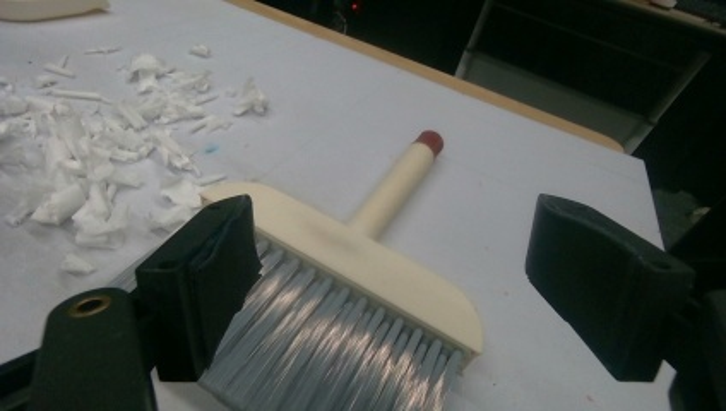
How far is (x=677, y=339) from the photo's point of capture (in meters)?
0.064

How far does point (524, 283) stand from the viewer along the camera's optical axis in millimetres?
230

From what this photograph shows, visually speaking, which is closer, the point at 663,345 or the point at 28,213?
the point at 663,345

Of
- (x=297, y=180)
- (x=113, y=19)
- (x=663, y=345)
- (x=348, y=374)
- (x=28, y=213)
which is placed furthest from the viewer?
(x=113, y=19)

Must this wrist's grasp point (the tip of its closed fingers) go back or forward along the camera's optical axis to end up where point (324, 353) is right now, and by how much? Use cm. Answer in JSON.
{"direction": "forward", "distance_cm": 4.7}

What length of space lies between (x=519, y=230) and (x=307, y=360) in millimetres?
183

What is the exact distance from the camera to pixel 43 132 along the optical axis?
9.35 inches

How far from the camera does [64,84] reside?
286 millimetres

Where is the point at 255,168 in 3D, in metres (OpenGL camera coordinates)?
(-0.074, 0.025, -0.259)

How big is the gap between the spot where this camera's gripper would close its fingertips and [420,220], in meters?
0.145

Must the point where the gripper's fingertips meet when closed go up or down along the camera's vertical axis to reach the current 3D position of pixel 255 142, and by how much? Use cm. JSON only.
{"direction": "up", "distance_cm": 5.3}

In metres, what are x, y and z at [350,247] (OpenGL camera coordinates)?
(-0.006, -0.022, -0.192)

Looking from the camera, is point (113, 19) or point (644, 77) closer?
point (113, 19)

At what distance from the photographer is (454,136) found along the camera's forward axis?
0.353 m

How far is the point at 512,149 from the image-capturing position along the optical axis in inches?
14.00

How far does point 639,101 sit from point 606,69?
17.8 cm

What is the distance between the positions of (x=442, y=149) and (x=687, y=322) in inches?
10.86

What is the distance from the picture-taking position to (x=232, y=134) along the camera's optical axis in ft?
0.924

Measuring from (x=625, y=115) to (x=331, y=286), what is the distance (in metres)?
1.696

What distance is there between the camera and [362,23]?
1858 millimetres

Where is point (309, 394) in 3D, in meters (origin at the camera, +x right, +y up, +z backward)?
(-0.021, -0.075, -0.147)

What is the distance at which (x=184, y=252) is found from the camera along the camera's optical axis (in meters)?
0.068

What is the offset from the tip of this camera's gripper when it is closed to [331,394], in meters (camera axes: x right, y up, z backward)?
(-0.021, -0.069, -0.036)

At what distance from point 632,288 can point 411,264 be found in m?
0.128

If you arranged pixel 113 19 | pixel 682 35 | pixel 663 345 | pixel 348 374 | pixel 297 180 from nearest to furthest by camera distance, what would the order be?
pixel 663 345, pixel 348 374, pixel 297 180, pixel 113 19, pixel 682 35

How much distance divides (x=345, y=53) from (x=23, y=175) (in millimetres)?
338

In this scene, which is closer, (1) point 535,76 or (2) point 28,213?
(2) point 28,213
